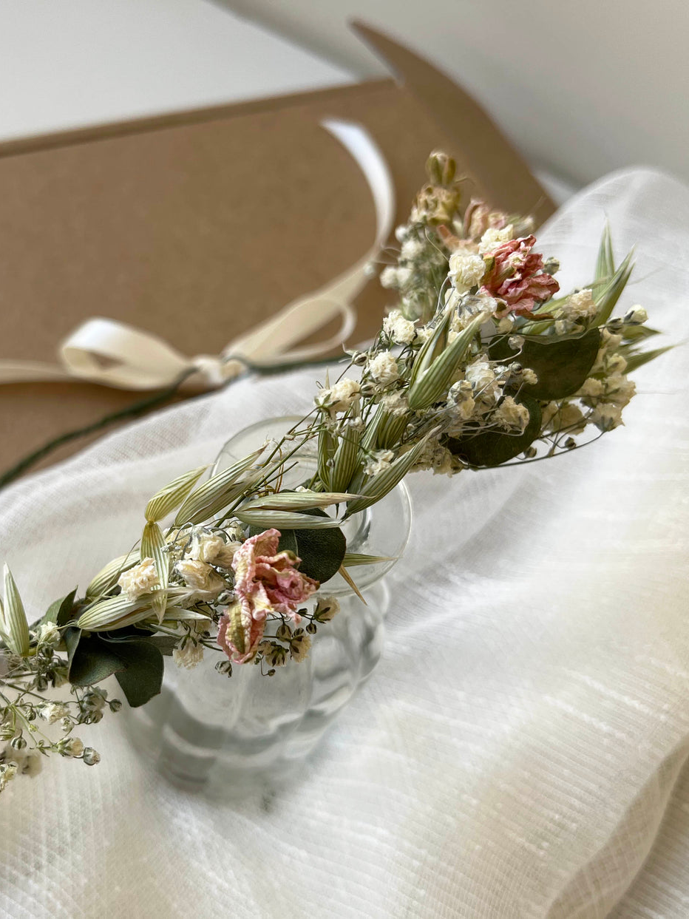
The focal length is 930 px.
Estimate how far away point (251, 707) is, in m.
0.387
